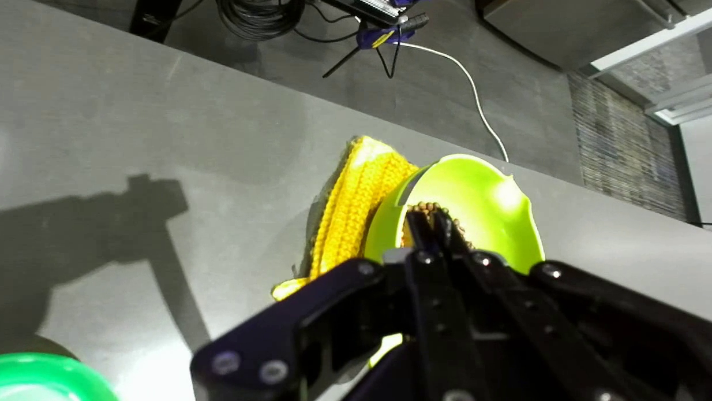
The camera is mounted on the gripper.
Prompt: How far are the point at (382, 112) and the point at (352, 217) from each other (centimeters)? Digits only.
Response: 144

Prompt: What distance is the point at (208, 10) from the camera at (centimeters)? Digits only.
Response: 138

Prompt: The point at (32, 59) to the point at (662, 168), how far (centimeters)? Digits only.
Response: 432

Prompt: Is it more than 10 centimetres from the camera to the point at (32, 59)? (Y/N)
Response: Y

Prompt: How far are the point at (670, 226) and the point at (208, 10) from each other (centimeters)? Digits only.
Response: 140

